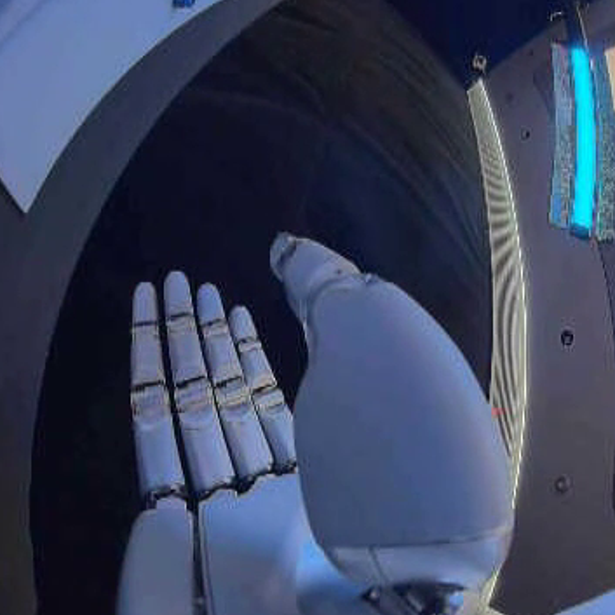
[request] Measure how much further back the surface at (459,330) is relative to the surface at (326,164).
[reply] About 174 mm.
[request] Measure how much further back the surface at (441,304) is relative to the surface at (349,211).
[reply] About 132 mm.
[request] Given 2000 mm, is the surface at (316,89) nearer the camera than that? Answer yes or no.
[reply] Yes.
[request] Work out whether the surface at (406,234) or the surface at (471,138) is the more distant one.
[reply] The surface at (471,138).
